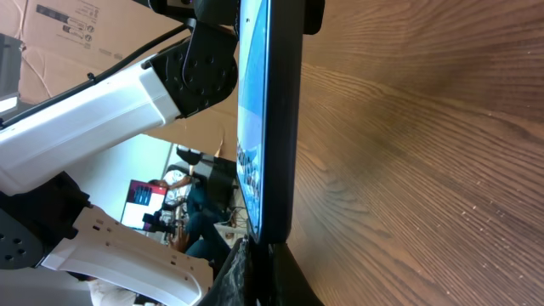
Query: Camera-to-spot at <133, 174> range?
Result: 3.434 m.
Query: How far does the camera sit from the spot at <106, 178>?
Result: 3.384 m.
Query: Say which is more distant from the camera: the spot at <513, 195> or the spot at <444, 161>.
Result: The spot at <444, 161>.
Query: Seen from the camera, which is farther off, the spot at <413, 240> or the spot at <162, 233>?
Result: The spot at <162, 233>.
Query: Where along the depth axis is the spot at <18, 140>, counting from the camera?
Result: 0.237 m.
Query: How far from the spot at <162, 233> is the spot at <106, 178>?
Result: 1.478 m.
Query: distance between the spot at <513, 195> and the spot at <413, 240>?
Result: 0.103 m.
